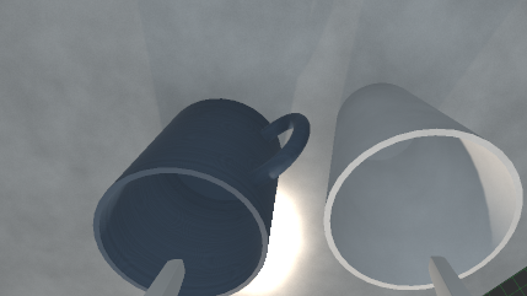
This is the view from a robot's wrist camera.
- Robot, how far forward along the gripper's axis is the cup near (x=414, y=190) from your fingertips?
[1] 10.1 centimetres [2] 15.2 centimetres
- 1
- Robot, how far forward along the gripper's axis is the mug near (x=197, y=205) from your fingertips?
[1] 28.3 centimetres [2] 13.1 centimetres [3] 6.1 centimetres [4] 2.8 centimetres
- 2
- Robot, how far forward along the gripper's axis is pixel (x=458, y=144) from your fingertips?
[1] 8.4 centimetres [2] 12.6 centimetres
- 1
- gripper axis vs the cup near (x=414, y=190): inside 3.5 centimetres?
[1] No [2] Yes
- 1
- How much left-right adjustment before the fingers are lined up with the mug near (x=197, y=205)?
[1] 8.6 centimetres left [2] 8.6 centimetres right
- 1
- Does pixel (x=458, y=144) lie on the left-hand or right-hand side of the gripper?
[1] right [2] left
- 1
